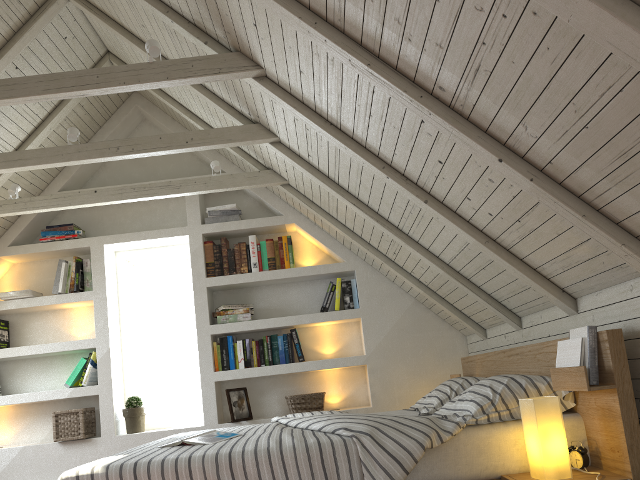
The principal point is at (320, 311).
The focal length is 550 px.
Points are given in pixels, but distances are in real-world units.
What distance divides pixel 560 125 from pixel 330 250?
259 cm

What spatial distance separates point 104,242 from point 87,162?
1.17 metres

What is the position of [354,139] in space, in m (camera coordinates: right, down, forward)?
(0.14, -0.67, 2.15)

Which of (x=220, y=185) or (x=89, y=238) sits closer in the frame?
(x=220, y=185)

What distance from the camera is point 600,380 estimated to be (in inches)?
67.9

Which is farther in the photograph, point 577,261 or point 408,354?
point 408,354

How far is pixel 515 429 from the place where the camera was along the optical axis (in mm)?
1872

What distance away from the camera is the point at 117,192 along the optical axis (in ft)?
11.0

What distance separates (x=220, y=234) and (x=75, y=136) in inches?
50.9

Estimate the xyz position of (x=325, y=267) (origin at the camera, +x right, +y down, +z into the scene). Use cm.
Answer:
(4, -30, 381)

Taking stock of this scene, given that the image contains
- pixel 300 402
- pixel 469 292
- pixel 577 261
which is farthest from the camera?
pixel 300 402

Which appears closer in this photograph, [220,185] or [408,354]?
[220,185]

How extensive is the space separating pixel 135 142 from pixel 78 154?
0.29 m

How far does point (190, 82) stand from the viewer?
2.18 m

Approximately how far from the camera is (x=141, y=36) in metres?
2.82

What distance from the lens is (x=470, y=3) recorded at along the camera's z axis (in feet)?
3.78

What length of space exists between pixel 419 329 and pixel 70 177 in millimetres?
2690

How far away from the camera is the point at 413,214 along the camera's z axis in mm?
2412

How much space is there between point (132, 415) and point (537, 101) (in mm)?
3245

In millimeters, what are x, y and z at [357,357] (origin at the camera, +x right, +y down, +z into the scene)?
(252, 310, 3723)

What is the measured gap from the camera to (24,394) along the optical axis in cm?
373

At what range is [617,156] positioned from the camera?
1251 mm

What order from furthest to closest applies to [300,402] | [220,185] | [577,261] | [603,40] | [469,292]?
[300,402] > [220,185] > [469,292] > [577,261] > [603,40]
